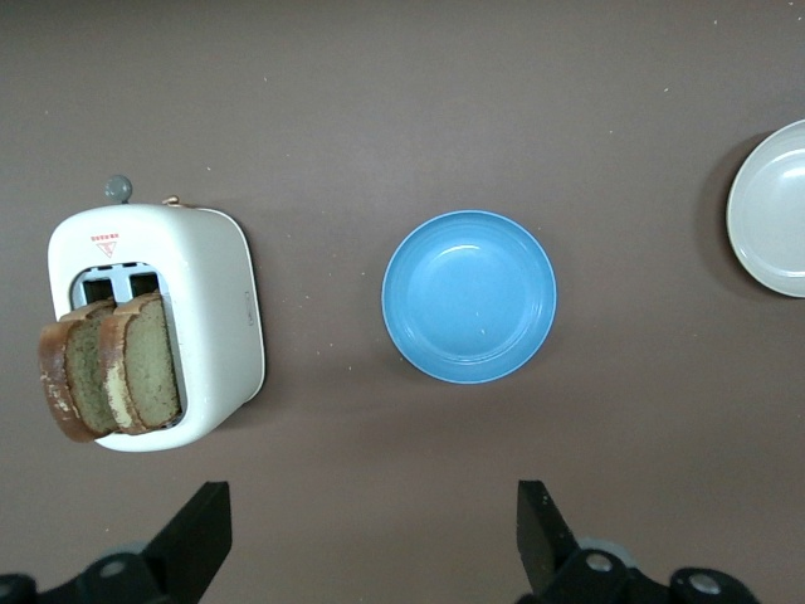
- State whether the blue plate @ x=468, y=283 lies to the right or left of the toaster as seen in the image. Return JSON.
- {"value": "right"}
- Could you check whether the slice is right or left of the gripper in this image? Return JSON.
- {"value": "left"}
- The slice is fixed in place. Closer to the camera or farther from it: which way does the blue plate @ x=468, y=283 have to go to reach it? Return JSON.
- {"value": "closer"}
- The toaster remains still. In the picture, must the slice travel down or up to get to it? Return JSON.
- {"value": "up"}
